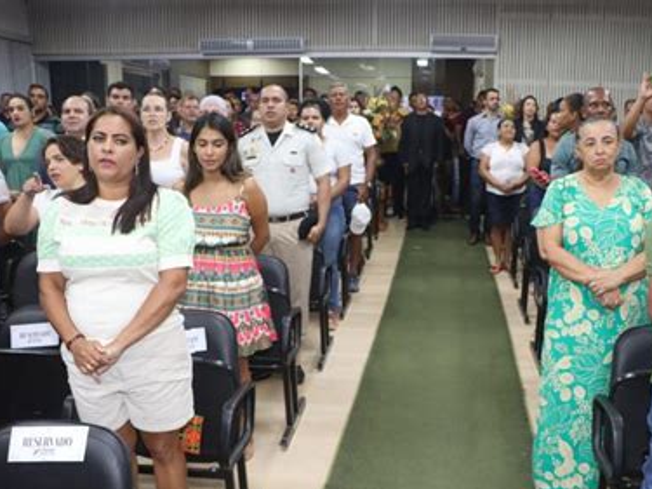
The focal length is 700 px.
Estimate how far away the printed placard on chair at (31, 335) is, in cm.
253.5
